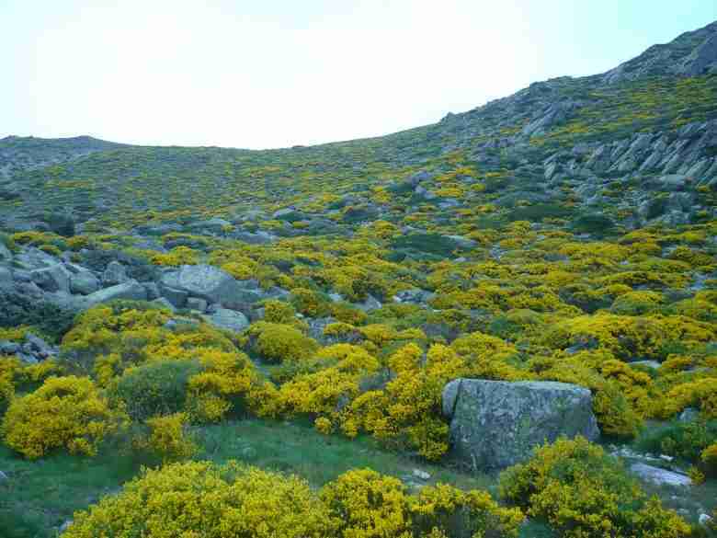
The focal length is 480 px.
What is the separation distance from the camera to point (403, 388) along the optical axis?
10.2 m

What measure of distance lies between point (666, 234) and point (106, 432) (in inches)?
1300

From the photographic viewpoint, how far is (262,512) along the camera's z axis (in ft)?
18.0

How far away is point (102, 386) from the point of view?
11.0m

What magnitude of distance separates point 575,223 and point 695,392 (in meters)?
27.2

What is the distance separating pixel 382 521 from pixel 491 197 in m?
43.0

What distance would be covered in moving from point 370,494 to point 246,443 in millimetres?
3318

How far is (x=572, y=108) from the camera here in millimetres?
70188

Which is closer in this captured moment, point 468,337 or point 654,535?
point 654,535

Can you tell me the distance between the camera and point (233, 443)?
28.8 ft

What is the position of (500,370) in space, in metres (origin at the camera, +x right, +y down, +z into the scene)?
(3.15, 2.24, 10.71)

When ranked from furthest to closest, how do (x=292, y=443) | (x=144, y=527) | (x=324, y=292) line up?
(x=324, y=292), (x=292, y=443), (x=144, y=527)

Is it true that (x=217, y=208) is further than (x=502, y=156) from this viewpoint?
No

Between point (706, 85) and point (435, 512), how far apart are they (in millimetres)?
75441

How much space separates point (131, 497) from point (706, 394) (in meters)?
11.0

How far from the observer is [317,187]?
5984 cm

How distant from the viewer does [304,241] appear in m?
32.4

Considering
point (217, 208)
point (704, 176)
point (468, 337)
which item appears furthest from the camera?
point (217, 208)

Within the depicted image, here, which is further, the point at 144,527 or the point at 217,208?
the point at 217,208

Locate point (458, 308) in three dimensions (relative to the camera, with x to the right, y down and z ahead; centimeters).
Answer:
(415, 165, 2011)

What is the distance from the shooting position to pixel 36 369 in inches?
434

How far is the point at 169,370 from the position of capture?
1055 cm

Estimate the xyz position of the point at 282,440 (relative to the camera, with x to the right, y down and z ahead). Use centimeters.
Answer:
(-145, 326, 920)
